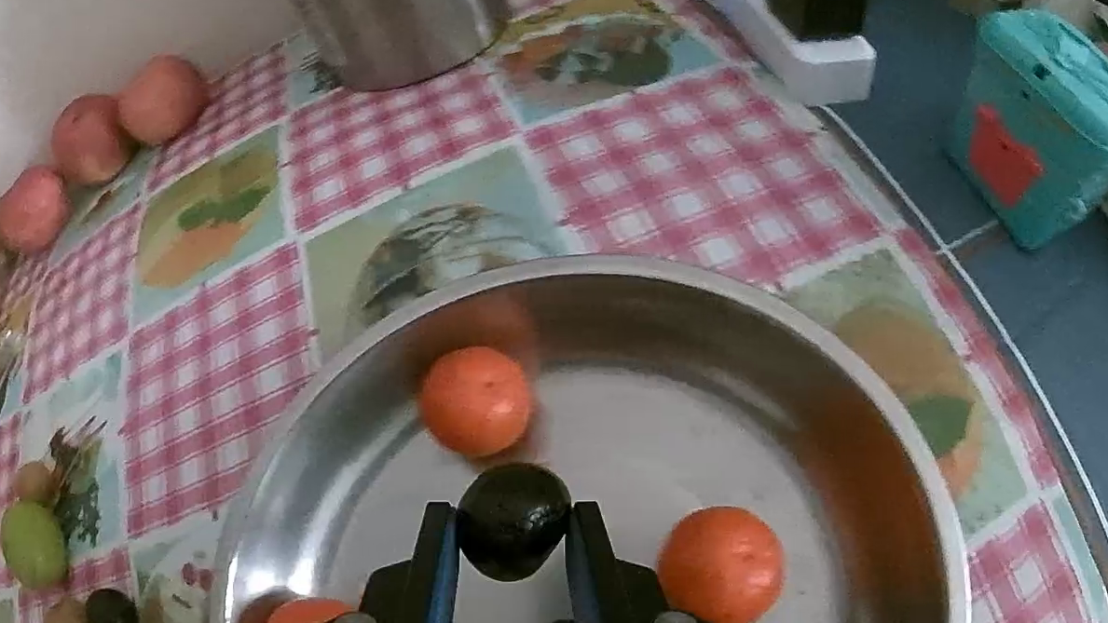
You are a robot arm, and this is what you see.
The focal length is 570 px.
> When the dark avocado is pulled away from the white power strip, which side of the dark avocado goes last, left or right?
right
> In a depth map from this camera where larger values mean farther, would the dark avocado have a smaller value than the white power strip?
yes
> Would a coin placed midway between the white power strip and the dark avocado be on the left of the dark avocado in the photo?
no
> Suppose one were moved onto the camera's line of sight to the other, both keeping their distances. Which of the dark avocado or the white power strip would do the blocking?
the dark avocado
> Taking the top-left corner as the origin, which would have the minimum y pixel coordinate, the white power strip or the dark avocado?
the white power strip
